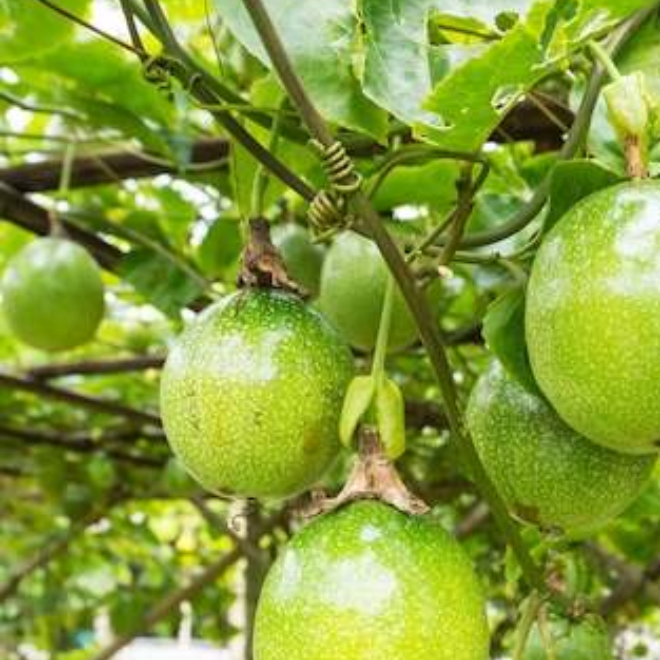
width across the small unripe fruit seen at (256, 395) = 59mm.
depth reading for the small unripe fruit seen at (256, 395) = 496mm.
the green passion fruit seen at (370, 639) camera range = 465mm.
